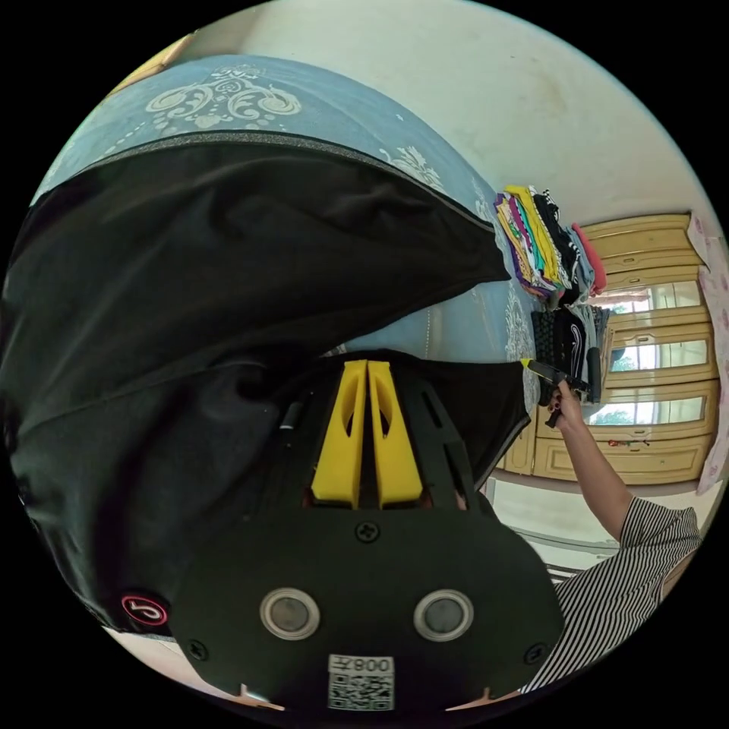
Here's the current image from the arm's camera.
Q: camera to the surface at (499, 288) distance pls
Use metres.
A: 0.485 m
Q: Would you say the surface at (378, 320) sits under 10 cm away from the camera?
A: No
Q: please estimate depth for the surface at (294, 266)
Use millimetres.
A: 156 mm
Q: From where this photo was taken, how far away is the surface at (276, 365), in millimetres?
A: 153 mm
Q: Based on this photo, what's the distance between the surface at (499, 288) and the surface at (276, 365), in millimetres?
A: 579 mm
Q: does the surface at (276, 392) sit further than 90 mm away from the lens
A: Yes
